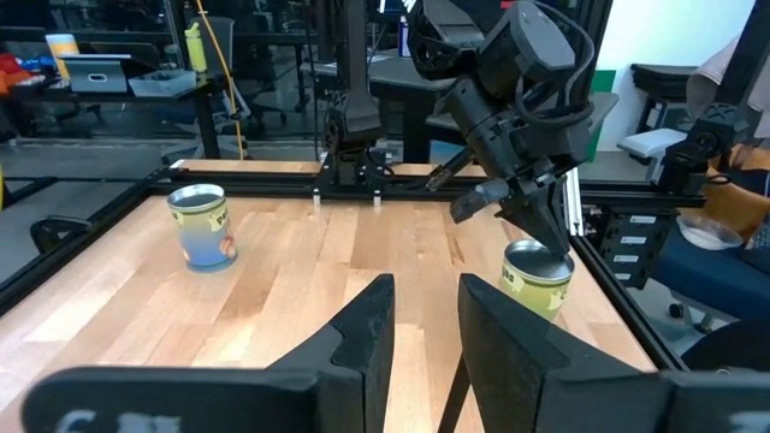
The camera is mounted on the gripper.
Tell me the sideways distance I'd have to cover to line up with the can seen at <538, 271>. Reply in plain English.
Close to 13.4 cm right.
fingertips to the can seen at <538, 271>, forward component along the gripper's pointing direction only? Reply in plain English.
Close to 24.1 cm.
